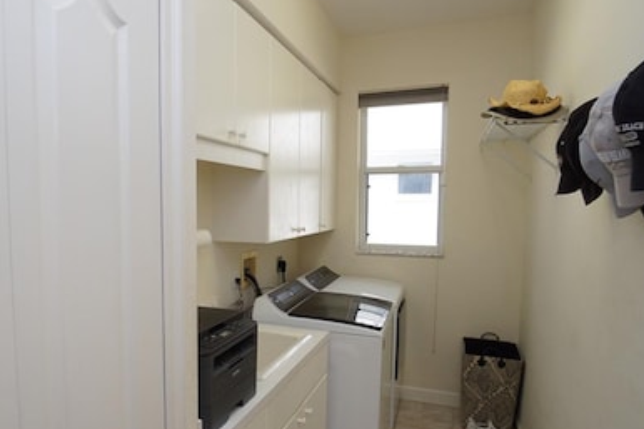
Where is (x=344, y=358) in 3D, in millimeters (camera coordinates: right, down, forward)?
(98, 723, 2321)

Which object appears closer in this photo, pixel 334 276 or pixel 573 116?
pixel 573 116

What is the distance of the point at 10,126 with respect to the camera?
1.86 ft

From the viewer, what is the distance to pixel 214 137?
5.27 ft

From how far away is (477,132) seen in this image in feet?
11.1

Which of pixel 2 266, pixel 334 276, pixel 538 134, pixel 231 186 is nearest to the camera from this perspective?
pixel 2 266

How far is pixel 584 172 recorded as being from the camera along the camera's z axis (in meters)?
1.37

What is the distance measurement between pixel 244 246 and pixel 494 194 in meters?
1.78

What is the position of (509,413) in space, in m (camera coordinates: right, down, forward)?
(1.13, 1.24, 3.03)

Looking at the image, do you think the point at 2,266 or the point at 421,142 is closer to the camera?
the point at 2,266

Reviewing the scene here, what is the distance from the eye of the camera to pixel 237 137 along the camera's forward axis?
5.88 feet

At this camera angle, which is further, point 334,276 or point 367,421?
point 334,276

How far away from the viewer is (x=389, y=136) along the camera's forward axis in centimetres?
360

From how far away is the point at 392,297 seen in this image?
2.97 m

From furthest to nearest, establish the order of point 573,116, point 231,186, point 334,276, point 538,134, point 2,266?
1. point 334,276
2. point 538,134
3. point 231,186
4. point 573,116
5. point 2,266

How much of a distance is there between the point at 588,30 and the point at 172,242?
1.74 m

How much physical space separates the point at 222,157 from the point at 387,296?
1.65 meters

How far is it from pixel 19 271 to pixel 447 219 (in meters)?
3.15

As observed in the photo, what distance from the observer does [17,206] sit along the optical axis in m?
0.57

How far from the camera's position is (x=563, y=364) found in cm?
205

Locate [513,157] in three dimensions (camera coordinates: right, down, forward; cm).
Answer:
(120, -35, 333)

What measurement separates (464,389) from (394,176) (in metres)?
1.54

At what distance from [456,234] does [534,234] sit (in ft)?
1.96
